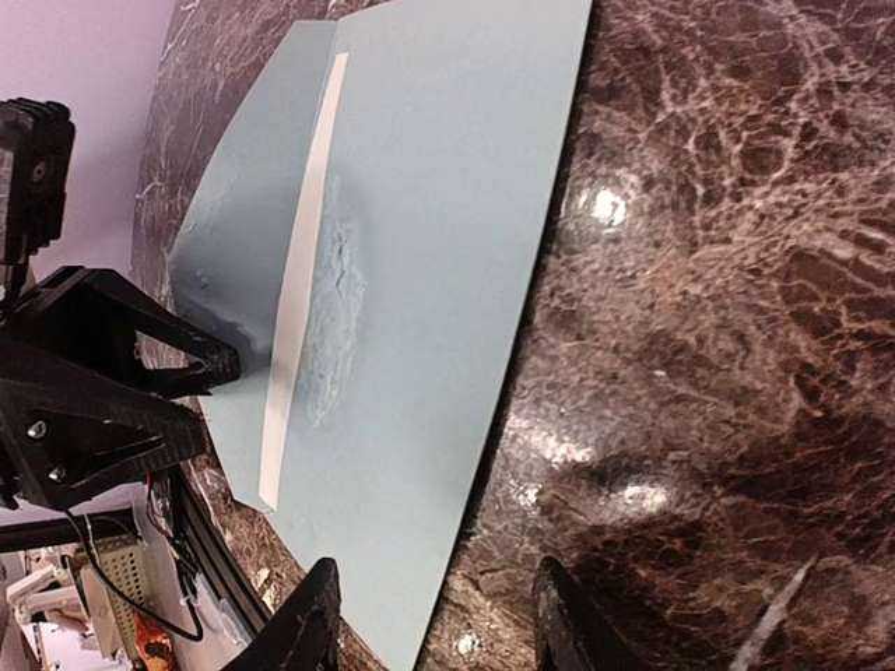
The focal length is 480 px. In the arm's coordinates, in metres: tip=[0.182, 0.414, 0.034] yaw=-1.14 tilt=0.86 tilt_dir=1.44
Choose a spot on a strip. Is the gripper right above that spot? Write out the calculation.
Strip: pixel (294, 306)
Going straight down, the gripper lands at: (503, 544)
Offset right in the image ≈ -0.092 m
Offset up in the image ≈ 0.061 m
Image right, in the arm's axes = (cos(yaw), sin(yaw)) = (cos(-1.14), sin(-1.14)) = (0.418, -0.909)
Image up, in the arm's axes = (-sin(yaw), cos(yaw)) = (0.909, 0.418)
Move = offset right × image right + offset up × image up = -0.092 × (0.418, -0.909) + 0.061 × (0.909, 0.418) = (0.017, 0.109) m
Target = tip + move = (0.182, 0.414) + (0.017, 0.109) = (0.199, 0.523) m
Distance to move = √(0.017² + 0.109²) = 0.110 m
Lined up (within 0.02 m)? 0.110 ≥ 0.02, so no
